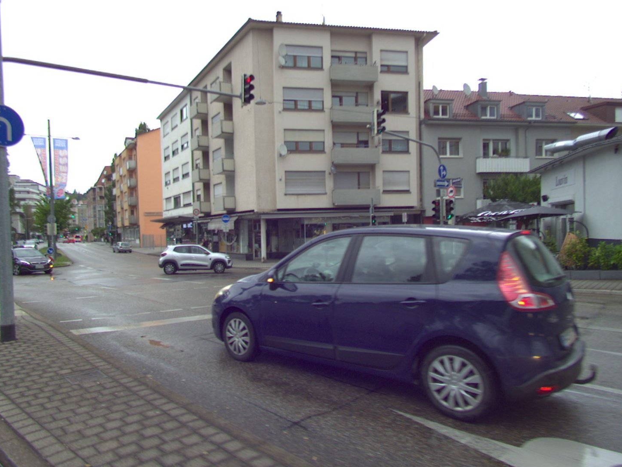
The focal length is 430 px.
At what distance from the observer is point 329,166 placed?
30871 millimetres

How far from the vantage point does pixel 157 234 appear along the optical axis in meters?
68.0

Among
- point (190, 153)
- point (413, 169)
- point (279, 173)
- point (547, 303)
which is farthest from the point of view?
point (190, 153)

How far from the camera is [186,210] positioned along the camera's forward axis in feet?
146

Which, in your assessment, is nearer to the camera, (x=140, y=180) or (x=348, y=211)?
(x=348, y=211)

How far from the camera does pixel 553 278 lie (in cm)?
353

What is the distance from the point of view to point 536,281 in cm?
345

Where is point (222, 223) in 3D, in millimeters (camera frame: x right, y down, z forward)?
(-7076, -795, 33928)

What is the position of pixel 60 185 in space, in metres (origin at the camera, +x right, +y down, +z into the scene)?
(-21.25, -3.98, 34.85)

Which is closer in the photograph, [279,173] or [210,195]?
[279,173]

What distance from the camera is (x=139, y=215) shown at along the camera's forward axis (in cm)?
6643

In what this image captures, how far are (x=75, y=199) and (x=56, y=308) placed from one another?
35.4 metres

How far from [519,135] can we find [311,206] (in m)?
17.6

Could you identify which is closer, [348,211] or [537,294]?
[537,294]

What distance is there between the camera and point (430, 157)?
108 feet

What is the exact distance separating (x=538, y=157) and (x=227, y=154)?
24.6 meters

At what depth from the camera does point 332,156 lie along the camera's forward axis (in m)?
31.0

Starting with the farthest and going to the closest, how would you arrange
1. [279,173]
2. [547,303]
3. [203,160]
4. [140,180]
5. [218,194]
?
[140,180]
[203,160]
[218,194]
[279,173]
[547,303]

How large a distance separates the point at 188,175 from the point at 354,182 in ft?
65.1

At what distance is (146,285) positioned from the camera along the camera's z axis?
15494 millimetres

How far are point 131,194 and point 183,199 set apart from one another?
96.6ft

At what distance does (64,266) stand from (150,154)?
4158 cm

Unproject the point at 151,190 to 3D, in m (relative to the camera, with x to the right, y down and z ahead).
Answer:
(-25.77, -6.78, 67.54)
